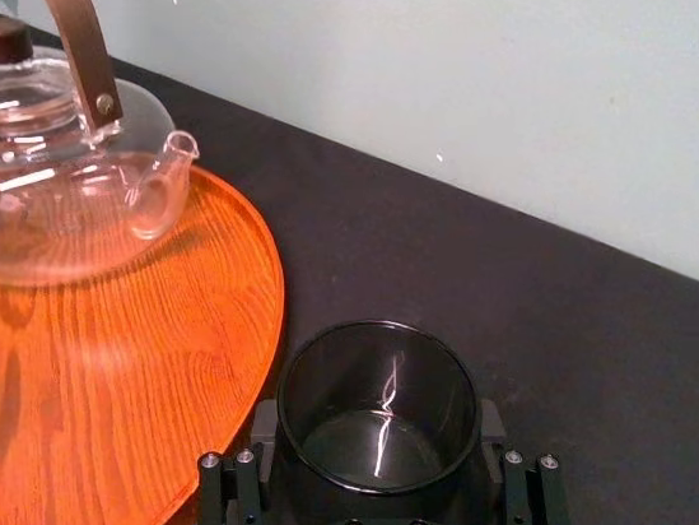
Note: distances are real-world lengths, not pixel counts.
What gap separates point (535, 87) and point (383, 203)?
127 mm

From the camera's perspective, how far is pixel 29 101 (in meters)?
0.251

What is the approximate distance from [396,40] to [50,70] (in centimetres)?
22.2

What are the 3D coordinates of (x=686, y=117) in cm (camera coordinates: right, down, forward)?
(19.1, -8.2, 27.8)

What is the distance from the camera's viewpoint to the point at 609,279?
0.311 metres

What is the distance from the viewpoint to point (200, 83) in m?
0.519

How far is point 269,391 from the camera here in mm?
239

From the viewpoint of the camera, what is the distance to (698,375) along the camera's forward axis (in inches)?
10.04

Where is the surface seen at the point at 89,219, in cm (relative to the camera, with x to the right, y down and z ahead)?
(-13.4, -2.2, 26.0)

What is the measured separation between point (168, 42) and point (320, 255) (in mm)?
340

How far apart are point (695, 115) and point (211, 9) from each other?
394mm

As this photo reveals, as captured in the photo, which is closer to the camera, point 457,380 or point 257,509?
point 257,509

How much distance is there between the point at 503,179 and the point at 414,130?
7.9 cm

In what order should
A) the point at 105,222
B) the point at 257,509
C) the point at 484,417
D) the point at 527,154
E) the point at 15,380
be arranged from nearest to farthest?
the point at 257,509, the point at 484,417, the point at 15,380, the point at 105,222, the point at 527,154

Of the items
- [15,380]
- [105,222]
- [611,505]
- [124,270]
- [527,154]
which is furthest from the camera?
[527,154]

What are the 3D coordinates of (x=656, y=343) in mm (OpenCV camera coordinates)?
(169, 45, 271)

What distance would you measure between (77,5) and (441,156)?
25.6 centimetres

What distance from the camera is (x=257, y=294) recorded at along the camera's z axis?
28.4cm

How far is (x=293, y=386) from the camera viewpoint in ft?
0.591

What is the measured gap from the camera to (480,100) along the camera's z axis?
0.346 metres

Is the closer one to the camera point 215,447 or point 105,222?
point 215,447

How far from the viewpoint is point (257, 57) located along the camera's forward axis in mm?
450

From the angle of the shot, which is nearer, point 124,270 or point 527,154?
point 124,270
